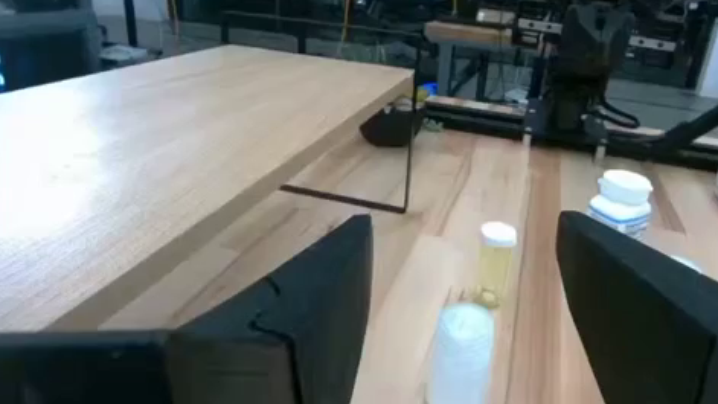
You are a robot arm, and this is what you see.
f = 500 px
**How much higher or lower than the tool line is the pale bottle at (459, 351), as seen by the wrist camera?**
down by 5.3 inches

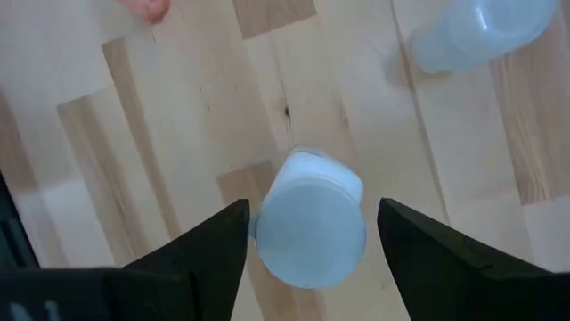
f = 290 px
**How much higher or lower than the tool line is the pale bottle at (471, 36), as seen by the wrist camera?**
up by 2.5 inches

